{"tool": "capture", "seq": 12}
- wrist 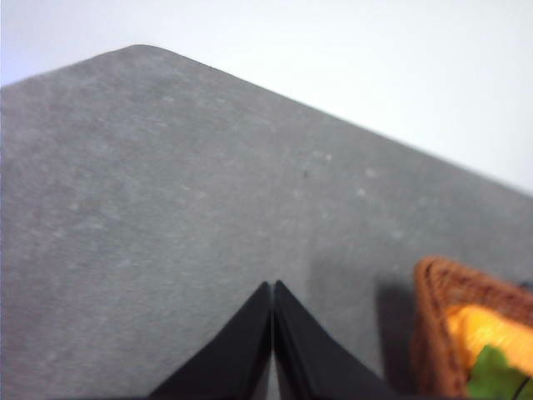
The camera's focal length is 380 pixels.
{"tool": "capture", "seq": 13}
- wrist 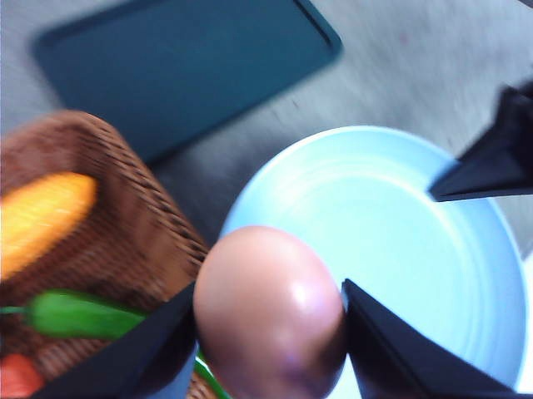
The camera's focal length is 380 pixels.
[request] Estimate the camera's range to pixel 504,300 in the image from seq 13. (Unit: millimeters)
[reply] Approximately 246 millimeters.
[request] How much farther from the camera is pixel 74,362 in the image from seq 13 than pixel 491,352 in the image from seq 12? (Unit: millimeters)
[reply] 43 millimeters.
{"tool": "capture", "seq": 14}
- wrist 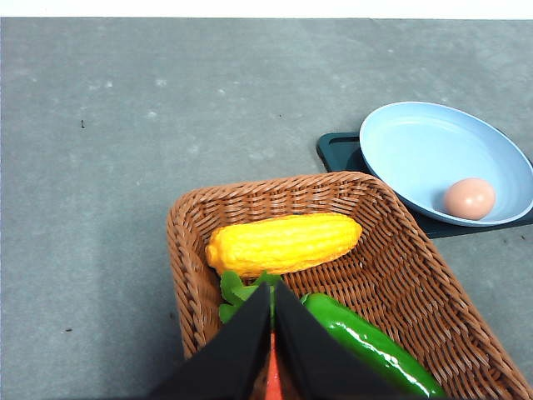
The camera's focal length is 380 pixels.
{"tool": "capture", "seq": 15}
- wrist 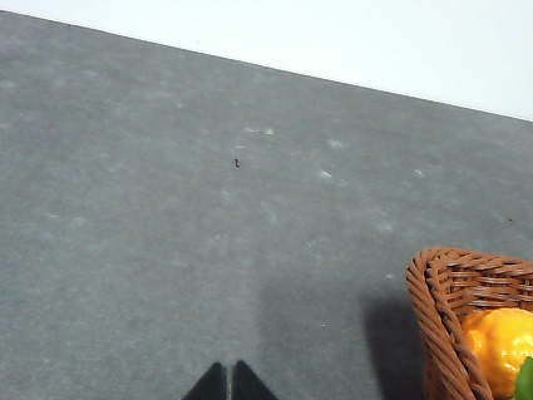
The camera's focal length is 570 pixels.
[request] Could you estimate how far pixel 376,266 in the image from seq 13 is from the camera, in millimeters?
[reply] Approximately 260 millimeters.
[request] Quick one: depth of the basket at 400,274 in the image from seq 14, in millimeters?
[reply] Approximately 312 millimeters.
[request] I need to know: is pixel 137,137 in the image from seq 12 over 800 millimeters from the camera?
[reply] No.
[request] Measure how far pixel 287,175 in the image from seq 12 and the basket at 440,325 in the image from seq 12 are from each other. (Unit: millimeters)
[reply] Approximately 278 millimeters.
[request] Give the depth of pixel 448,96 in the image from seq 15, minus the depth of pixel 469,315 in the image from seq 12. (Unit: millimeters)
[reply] 518 millimeters.
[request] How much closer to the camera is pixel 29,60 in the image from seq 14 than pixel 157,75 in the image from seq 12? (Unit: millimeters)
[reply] 78 millimeters.
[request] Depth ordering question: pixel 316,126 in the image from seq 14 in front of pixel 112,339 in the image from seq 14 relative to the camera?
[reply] No.
